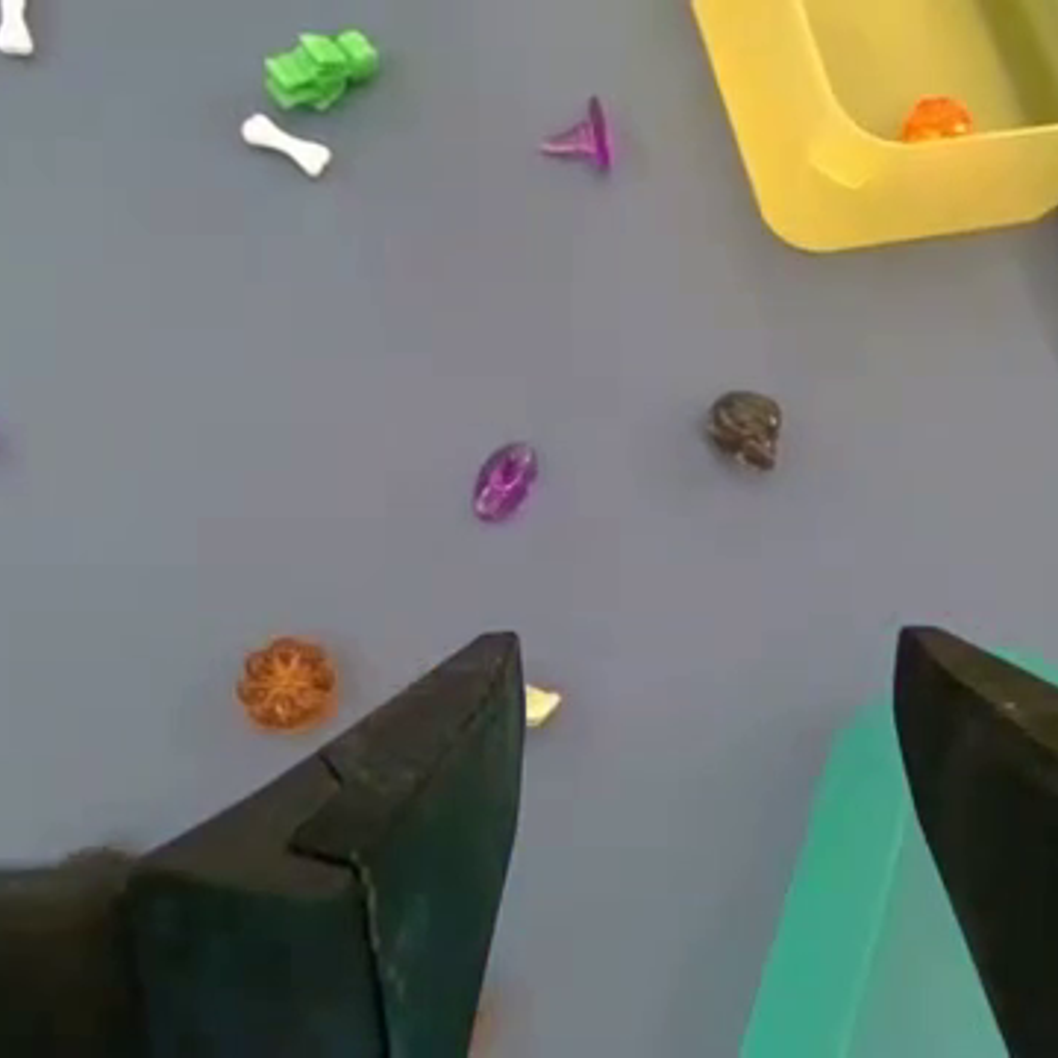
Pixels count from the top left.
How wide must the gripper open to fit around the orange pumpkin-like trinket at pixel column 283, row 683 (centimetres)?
2.4 cm

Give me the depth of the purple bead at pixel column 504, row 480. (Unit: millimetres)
269 mm

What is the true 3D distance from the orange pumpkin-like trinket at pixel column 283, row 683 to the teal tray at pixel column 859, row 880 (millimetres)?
146 mm

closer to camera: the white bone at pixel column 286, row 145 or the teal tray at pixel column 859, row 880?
the teal tray

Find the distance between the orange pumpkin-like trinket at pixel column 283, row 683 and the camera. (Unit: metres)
0.240 m

